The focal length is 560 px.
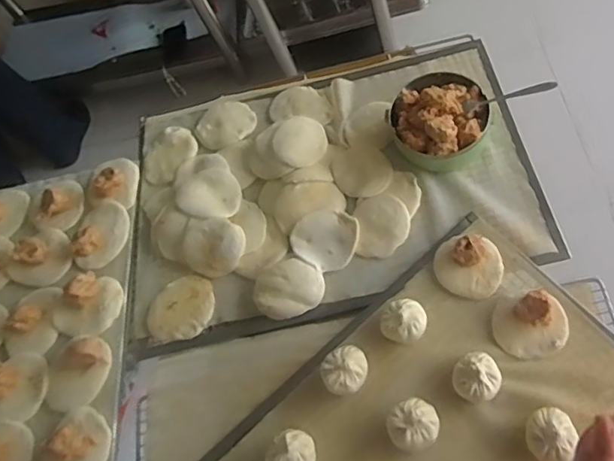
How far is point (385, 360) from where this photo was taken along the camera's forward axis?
2.316ft

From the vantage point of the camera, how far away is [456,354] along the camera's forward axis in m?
0.686

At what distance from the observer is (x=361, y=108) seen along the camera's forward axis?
885mm

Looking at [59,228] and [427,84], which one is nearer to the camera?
[427,84]

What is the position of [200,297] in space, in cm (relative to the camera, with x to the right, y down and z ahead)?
(-14.4, 8.9, 82.6)

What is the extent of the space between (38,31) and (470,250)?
1938mm

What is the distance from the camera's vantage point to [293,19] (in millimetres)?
2057

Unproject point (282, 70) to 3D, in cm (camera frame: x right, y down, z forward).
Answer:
(-7.5, -49.7, 172.4)

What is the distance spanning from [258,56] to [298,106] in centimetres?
93.0

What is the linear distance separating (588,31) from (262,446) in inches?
73.91

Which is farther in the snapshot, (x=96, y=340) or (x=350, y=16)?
(x=350, y=16)

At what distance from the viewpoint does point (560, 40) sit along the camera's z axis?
6.193 ft

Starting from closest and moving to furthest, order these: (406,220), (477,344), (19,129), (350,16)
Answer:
(477,344) < (406,220) < (350,16) < (19,129)

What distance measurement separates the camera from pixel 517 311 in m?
0.674

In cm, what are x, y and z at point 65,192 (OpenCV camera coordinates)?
(-37.6, -6.4, 94.7)

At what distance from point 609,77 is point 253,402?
155.0cm

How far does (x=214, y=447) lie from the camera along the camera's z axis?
0.753 m

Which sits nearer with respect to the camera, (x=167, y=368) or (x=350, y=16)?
(x=167, y=368)

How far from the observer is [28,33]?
81.36 inches

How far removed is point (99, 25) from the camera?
2108 millimetres

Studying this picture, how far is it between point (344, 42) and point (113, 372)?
121.5cm

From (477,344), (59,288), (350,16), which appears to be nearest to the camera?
(477,344)

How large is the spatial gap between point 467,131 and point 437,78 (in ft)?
0.379
